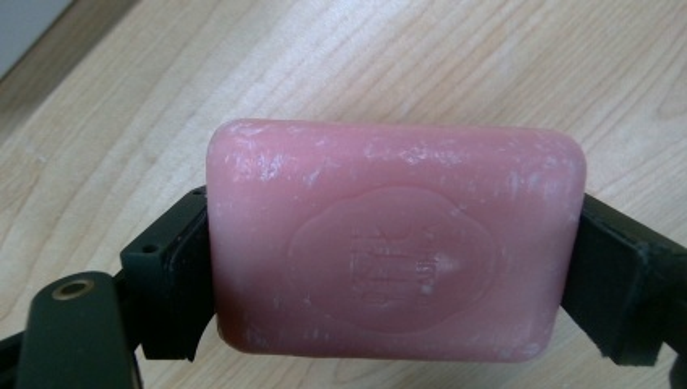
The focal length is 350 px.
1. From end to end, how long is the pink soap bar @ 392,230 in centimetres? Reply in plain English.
It measures roughly 7.7 cm.
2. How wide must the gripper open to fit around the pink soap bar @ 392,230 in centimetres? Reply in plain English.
Maybe 5.1 cm.
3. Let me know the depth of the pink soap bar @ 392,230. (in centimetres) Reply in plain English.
7.1 cm, roughly.
